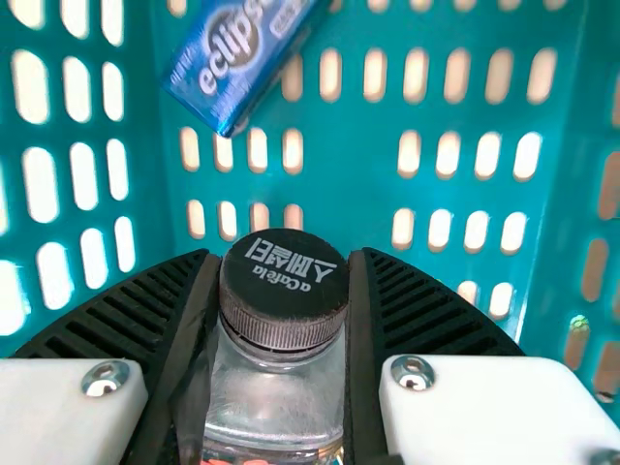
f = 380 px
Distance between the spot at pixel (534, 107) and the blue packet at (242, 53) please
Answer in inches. 5 inches.
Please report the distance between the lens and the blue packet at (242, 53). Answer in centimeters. 15 centimeters.
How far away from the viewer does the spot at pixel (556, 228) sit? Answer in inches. 7 inches.
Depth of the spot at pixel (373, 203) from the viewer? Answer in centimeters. 19 centimeters.
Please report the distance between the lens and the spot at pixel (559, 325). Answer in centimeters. 17 centimeters.
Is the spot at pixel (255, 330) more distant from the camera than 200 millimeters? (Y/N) N.
